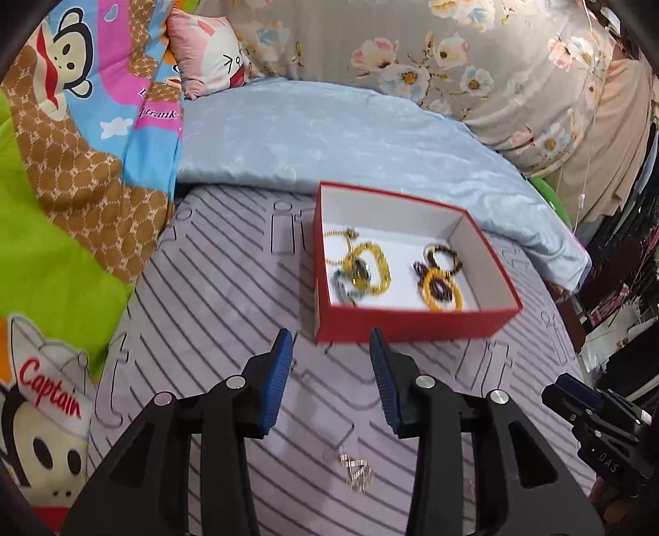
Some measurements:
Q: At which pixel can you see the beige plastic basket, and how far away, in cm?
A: beige plastic basket not visible
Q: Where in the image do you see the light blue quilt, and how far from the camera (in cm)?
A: x=329, y=136, 47.9cm
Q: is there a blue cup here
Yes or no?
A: no
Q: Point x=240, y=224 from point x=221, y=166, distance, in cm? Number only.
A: 10.7
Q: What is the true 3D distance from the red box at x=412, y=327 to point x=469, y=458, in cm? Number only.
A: 15.6
